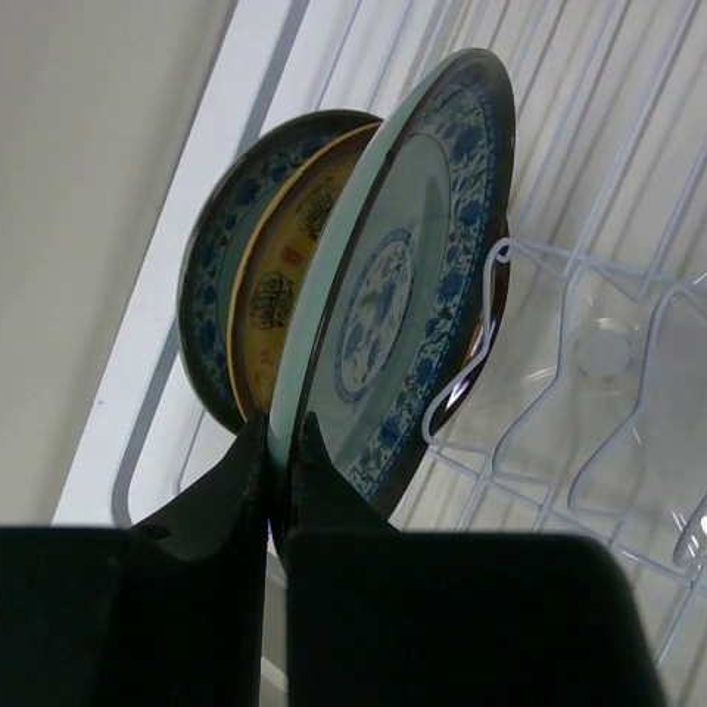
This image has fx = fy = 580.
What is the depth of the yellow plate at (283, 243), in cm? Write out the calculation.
Real size ≈ 9.4 cm
Edge pixels: (233, 390), (329, 142)
Apparent size = √((329 − 233)² + (390 − 142)²) = 266 px
Depth = focal length × real size ÷ apparent size = 580 × 9.4 ÷ 266 = 20.5 cm
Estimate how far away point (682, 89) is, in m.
0.272
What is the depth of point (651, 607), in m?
0.253
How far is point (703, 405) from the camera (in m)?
0.253
